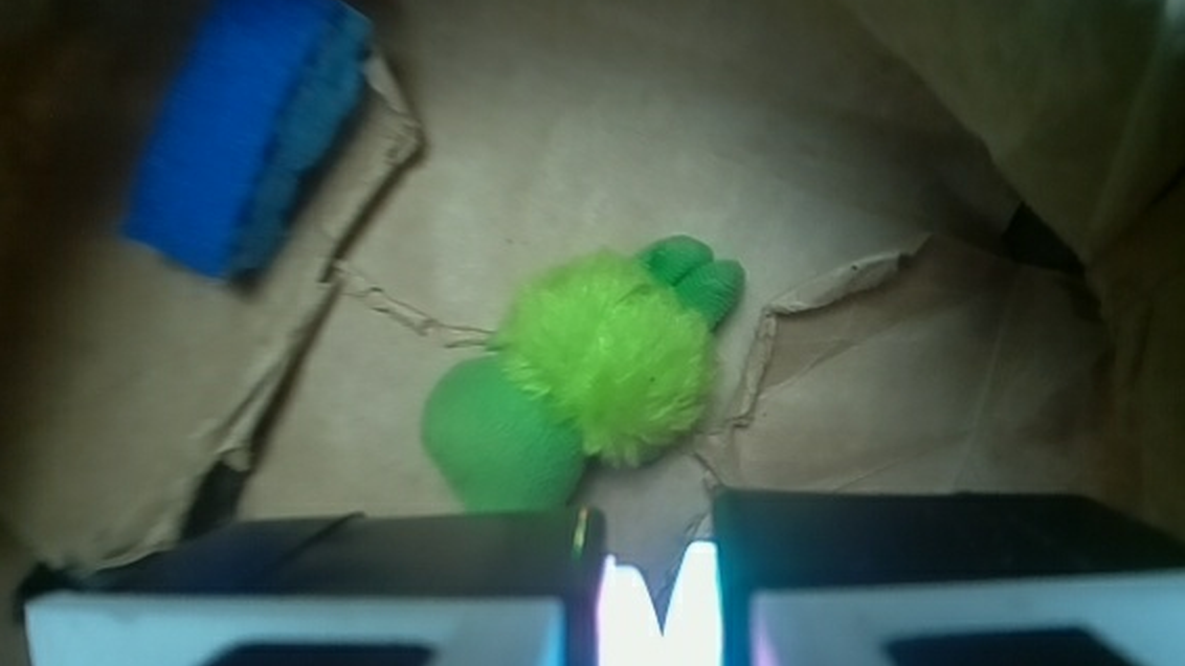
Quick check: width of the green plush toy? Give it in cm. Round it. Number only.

4

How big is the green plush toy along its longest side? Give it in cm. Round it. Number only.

8

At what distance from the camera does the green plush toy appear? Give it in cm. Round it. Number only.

14

